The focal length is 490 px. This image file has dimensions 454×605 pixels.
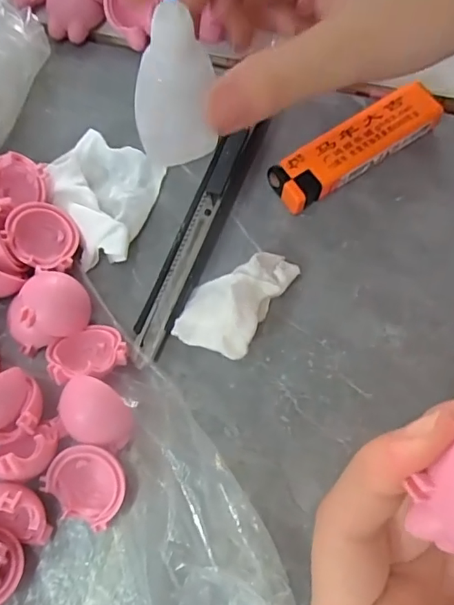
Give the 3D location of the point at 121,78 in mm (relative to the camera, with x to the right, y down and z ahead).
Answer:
(-54, -111, 260)

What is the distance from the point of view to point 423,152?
0.812ft

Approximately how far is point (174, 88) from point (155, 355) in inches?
4.07

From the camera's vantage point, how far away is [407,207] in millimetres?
236

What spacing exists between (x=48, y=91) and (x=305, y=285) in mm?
161

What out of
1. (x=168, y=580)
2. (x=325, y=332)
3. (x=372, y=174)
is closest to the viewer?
(x=168, y=580)

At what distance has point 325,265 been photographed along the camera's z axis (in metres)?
0.224

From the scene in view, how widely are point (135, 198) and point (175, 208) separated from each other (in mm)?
18

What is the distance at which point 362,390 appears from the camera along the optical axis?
203 millimetres

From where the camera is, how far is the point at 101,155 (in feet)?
0.768

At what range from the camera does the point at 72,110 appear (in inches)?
9.99

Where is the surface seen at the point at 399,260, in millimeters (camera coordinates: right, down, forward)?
(75, -17, 227)

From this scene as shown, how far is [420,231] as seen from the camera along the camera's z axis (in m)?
0.232

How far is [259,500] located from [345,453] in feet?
0.126

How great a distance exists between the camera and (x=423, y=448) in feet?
0.348

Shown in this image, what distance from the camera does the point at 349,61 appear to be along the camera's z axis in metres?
0.184

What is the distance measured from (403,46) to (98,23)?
0.157 metres

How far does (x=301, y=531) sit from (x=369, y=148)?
16.5 centimetres

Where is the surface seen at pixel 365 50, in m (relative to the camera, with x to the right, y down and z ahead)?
(0.046, -0.083, 0.183)

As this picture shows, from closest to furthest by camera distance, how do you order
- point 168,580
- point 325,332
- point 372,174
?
1. point 168,580
2. point 325,332
3. point 372,174

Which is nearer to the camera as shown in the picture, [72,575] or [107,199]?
[72,575]

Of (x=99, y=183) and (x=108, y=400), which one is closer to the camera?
(x=108, y=400)
